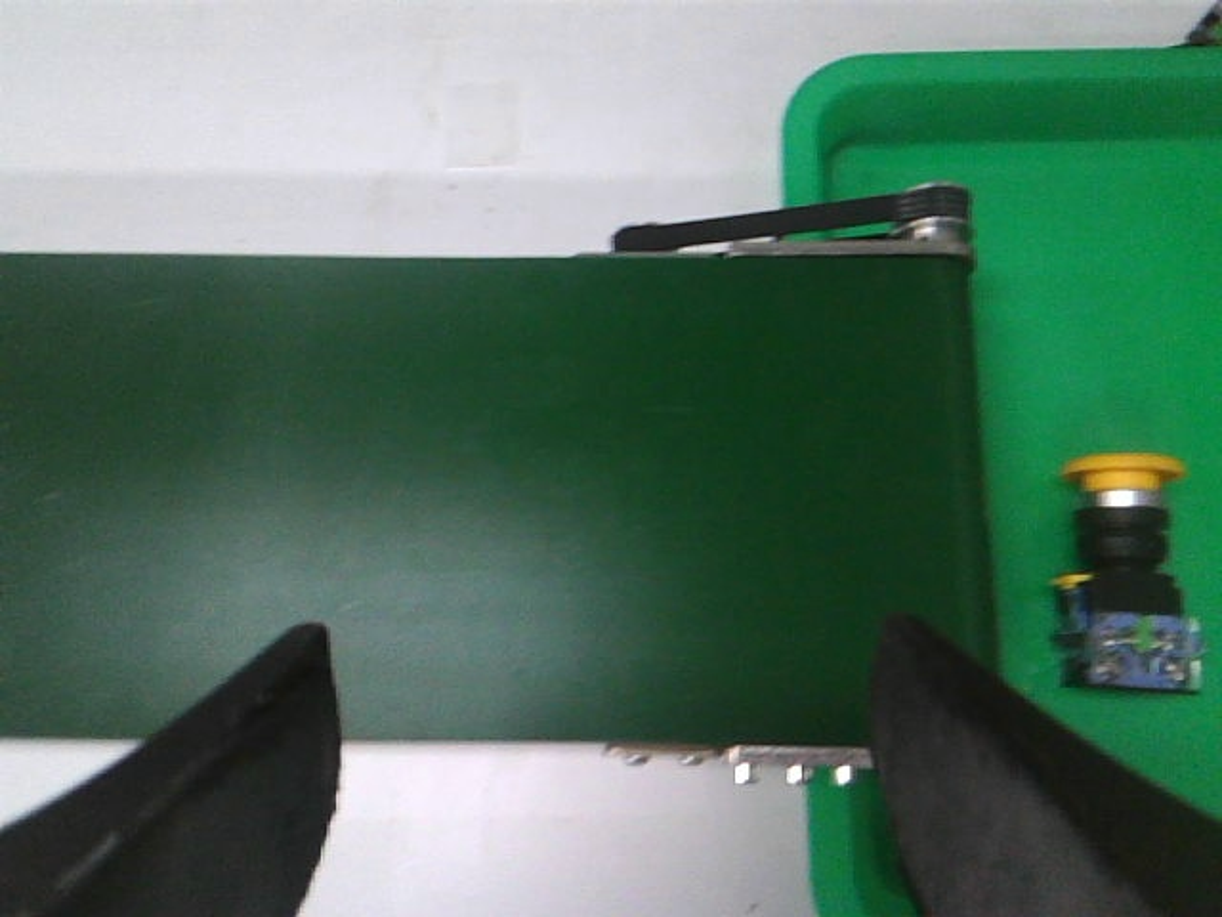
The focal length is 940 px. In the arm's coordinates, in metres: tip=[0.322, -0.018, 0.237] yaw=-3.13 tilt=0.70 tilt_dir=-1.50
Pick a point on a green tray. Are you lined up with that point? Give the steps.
Green tray: at (1083, 151)
Spot straight below the gripper: (656, 739)
Gap right in the image: about 0.183 m
Gap up in the image: about 0.230 m
Image right, in the arm's axes = (cos(yaw), sin(yaw)) = (cos(-3.13), sin(-3.13)) = (-1.000, -0.012)
Image up, in the arm's axes = (-sin(yaw), cos(yaw)) = (0.012, -1.000)
Move = gap right * image right + gap up * image up = 0.183 * (-1.000, -0.012) + 0.230 * (0.012, -1.000) = (-0.180, -0.232) m
Target = tip + move = (0.322, -0.018) + (-0.180, -0.232) = (0.142, -0.250) m
Distance to move = sqrt((-0.180)^2 + (-0.232)^2) = 0.294 m
Lined up (within 0.02 m)? 0.294 >= 0.02, so no
